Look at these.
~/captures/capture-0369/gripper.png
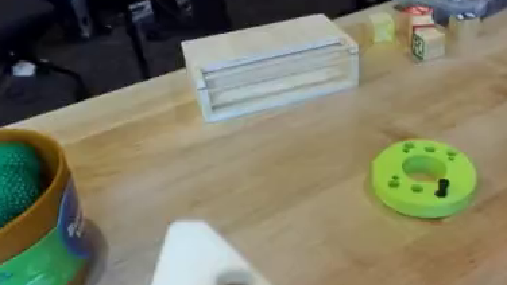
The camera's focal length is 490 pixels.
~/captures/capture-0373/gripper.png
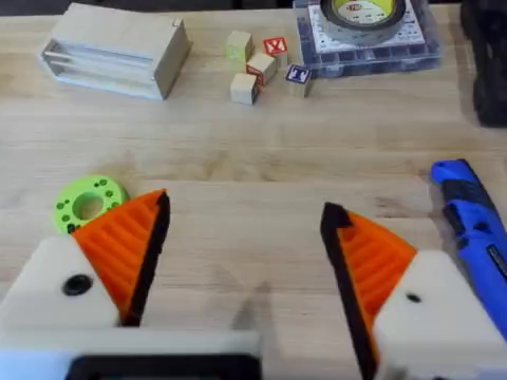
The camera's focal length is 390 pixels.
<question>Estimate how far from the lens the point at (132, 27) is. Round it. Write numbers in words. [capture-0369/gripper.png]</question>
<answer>sixty-one inches</answer>
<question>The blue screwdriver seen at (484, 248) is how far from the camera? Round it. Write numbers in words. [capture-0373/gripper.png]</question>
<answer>sixteen inches</answer>
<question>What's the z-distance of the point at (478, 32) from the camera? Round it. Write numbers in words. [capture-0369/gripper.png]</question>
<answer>twenty-five inches</answer>
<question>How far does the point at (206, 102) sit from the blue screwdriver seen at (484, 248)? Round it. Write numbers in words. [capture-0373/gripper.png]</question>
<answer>fifteen inches</answer>
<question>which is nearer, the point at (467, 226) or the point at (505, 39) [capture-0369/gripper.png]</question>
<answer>the point at (467, 226)</answer>
